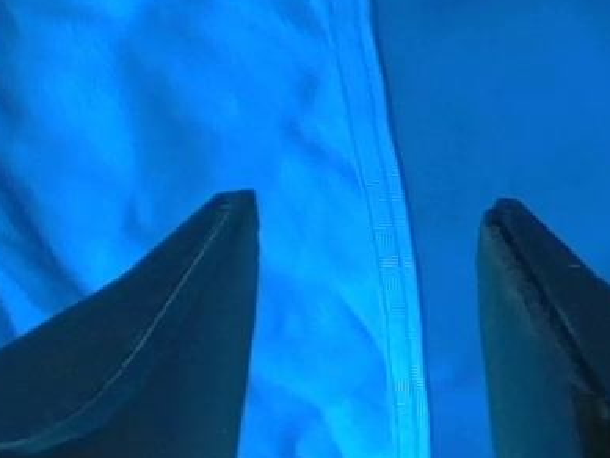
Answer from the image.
* **camera distance the surface at column 334, row 215 minus the surface at column 83, row 319 (cm):** 12
* **the surface at column 570, row 46 depth value (cm):** 17
* **est. distance the surface at column 66, row 141 to the surface at column 342, row 190 (cm):** 7
